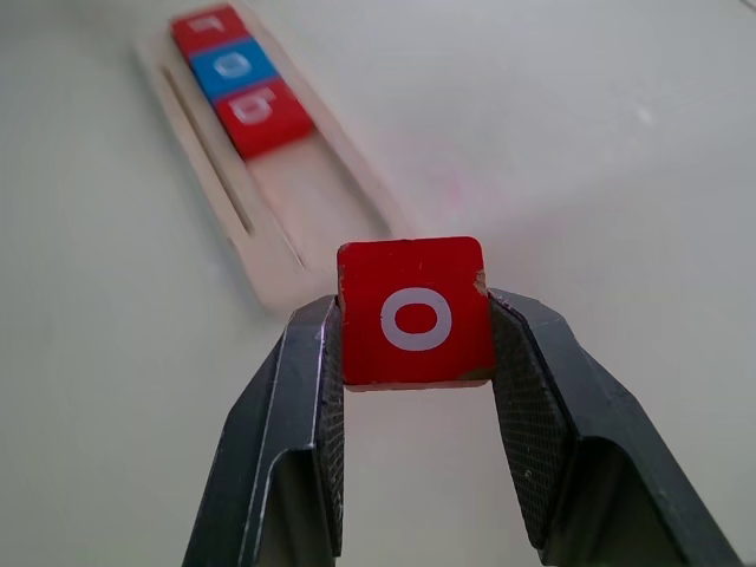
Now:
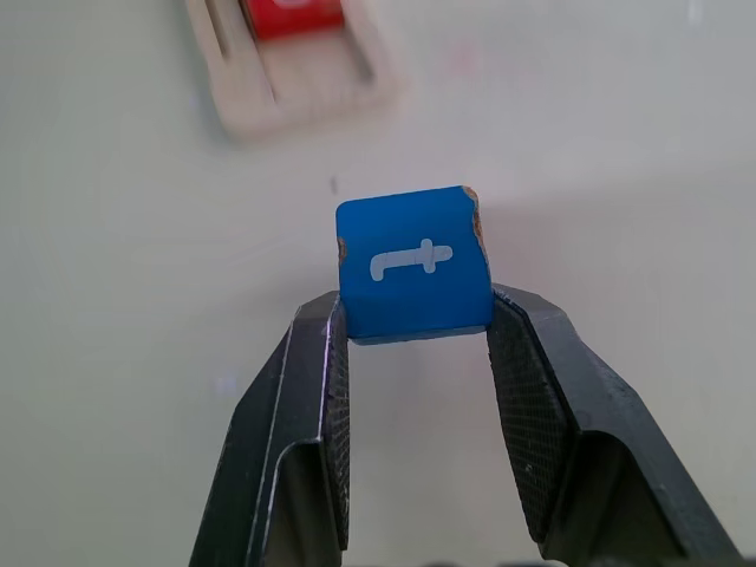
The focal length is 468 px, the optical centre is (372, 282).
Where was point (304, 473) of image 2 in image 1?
on the gripper
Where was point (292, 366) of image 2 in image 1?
on the gripper
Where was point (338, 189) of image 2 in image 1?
hidden
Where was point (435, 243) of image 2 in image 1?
moved
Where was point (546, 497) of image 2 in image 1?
on the gripper
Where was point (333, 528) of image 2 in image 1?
on the gripper
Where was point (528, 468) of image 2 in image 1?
on the gripper
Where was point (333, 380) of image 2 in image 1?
on the gripper
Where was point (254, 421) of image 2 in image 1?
on the gripper
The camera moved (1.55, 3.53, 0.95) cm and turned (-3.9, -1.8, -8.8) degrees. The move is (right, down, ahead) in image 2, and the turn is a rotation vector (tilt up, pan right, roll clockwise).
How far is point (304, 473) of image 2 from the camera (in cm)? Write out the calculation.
Match in image 1: it moves with the camera, so can't triangulate
Estimated depth ≈ 6.0 cm
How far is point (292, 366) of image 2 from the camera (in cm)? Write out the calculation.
Match in image 1: it moves with the camera, so can't triangulate
Estimated depth ≈ 7.0 cm
